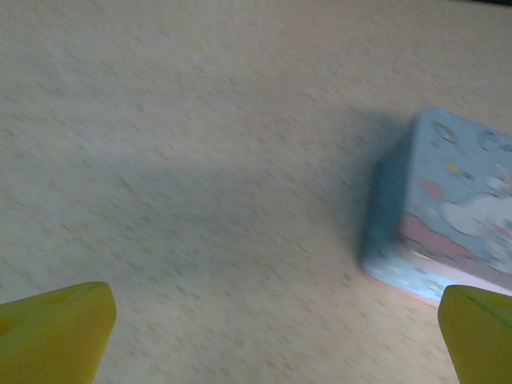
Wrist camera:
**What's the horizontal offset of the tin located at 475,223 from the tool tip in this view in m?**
0.128 metres to the right or so.

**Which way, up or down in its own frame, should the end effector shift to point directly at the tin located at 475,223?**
Shift down.

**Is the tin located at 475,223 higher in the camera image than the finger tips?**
Yes.

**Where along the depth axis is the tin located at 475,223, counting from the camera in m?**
Close to 0.211 metres.

